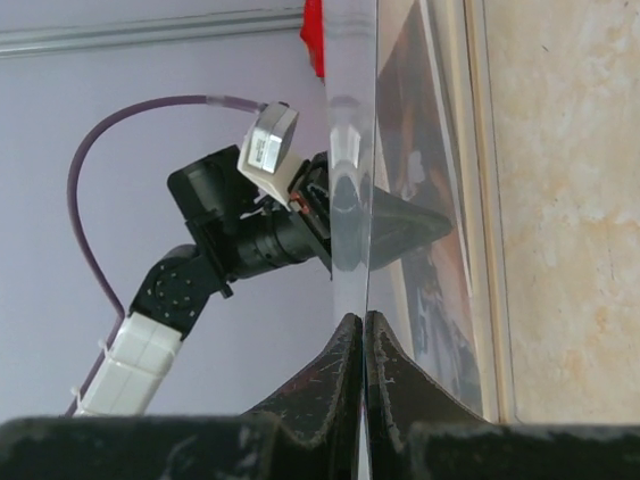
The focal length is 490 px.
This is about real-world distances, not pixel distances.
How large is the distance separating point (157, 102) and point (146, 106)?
2.0 centimetres

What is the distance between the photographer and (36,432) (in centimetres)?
3.5

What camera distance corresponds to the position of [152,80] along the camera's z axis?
90.1 centimetres

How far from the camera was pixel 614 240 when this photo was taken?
22.5 cm

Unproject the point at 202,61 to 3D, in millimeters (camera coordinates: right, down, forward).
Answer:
(-204, -315, 909)

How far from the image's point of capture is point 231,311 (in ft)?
2.87

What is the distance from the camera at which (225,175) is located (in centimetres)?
43.9

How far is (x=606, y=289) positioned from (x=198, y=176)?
0.33 meters

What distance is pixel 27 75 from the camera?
0.88 m

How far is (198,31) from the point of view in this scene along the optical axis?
35.31 inches

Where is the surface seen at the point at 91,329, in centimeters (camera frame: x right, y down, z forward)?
(-37.8, 15.0, 86.4)

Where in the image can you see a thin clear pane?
(366,148)

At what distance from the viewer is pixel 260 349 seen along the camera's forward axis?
2.869 feet

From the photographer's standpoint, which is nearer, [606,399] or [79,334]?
[606,399]

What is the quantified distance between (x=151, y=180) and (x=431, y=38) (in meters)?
0.61

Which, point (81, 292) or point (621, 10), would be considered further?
point (81, 292)

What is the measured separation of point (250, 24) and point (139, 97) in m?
0.23
